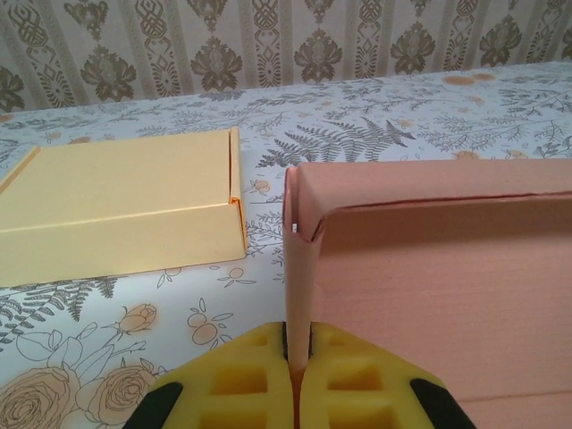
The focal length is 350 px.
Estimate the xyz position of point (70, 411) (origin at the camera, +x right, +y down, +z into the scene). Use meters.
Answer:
(-0.095, 0.085, 0.150)

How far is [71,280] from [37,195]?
0.055 meters

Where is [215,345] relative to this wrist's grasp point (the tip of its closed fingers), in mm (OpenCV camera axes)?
(-38, 30, 79)

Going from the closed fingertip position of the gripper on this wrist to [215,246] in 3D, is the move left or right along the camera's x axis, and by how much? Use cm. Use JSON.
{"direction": "left", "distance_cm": 4.5}

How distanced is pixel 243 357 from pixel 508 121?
39.5cm

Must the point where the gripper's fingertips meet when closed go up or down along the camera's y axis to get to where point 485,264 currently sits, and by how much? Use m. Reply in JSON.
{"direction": "up", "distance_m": 0.018}

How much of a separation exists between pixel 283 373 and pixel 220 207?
0.135m

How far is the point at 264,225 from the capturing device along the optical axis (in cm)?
24.2

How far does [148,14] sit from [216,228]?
0.362 m

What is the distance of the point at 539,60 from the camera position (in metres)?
0.553

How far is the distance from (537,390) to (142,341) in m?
0.179

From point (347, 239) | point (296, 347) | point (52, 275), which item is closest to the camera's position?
point (296, 347)

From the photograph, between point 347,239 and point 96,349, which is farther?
point 96,349

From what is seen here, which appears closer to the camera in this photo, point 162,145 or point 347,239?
point 347,239

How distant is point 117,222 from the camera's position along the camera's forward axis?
0.614 ft

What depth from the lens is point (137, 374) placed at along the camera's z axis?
16.2cm

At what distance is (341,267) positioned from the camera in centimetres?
10.7

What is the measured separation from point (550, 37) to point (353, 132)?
42.9cm

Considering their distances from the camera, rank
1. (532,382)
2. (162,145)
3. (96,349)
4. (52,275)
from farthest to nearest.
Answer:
(162,145) > (52,275) > (96,349) > (532,382)

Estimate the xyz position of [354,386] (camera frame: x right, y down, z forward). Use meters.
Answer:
(0.013, 0.035, 0.071)

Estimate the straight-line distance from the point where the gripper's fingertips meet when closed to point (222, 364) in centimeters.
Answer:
2.8

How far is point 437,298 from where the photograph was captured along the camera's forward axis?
11.8 centimetres

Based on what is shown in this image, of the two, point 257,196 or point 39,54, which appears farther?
point 39,54

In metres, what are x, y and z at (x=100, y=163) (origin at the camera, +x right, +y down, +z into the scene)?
(-0.128, -0.035, 0.235)

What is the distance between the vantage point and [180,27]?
437mm

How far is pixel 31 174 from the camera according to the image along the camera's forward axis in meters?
0.226

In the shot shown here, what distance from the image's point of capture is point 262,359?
71 millimetres
